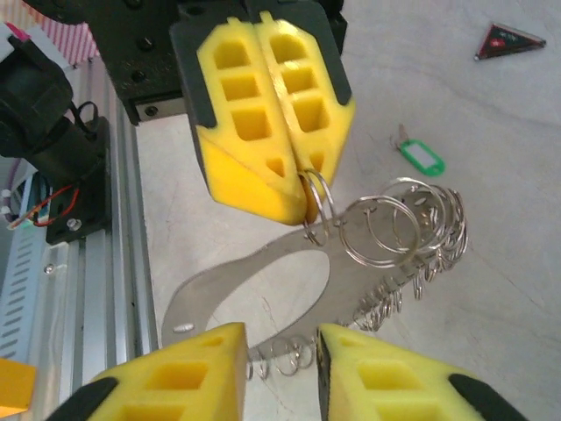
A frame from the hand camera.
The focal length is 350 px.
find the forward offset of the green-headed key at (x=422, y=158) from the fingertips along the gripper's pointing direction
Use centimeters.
around 23.9 cm

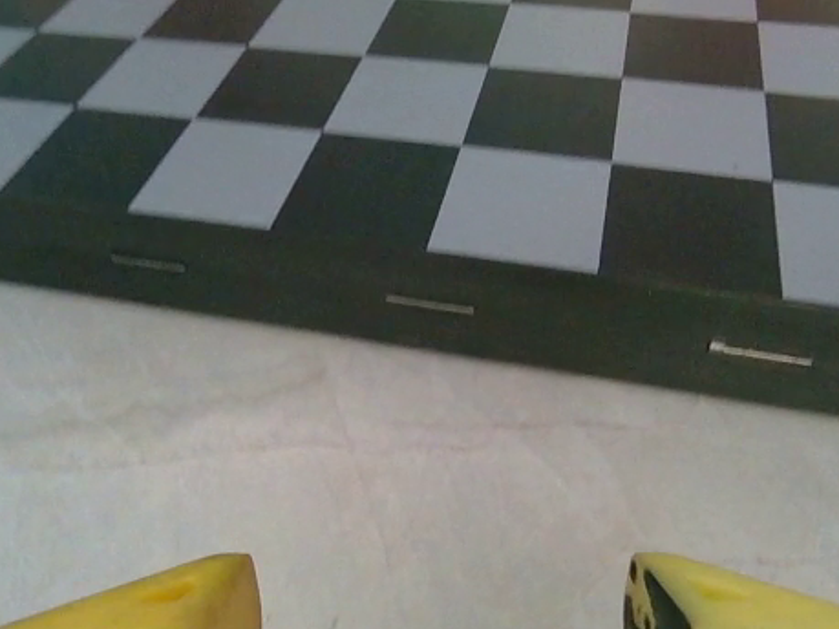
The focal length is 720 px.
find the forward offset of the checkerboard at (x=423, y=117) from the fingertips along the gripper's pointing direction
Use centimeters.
around 14.0 cm

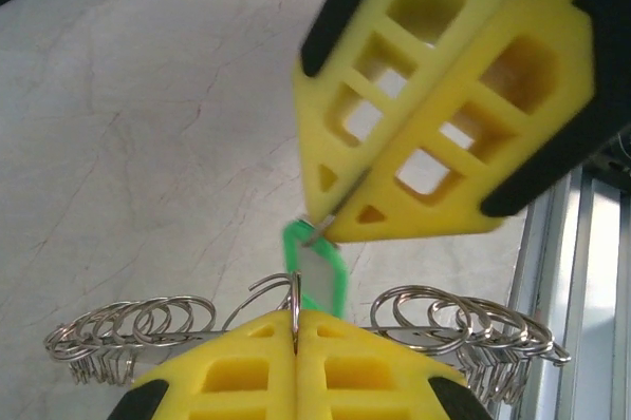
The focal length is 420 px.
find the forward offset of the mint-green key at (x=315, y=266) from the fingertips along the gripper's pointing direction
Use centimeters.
around 1.7 cm

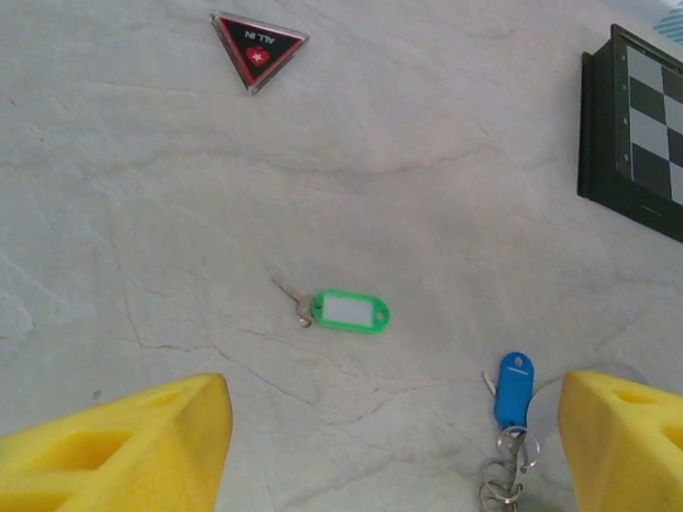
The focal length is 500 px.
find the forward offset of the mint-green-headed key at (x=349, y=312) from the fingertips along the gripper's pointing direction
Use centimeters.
around 16.7 cm

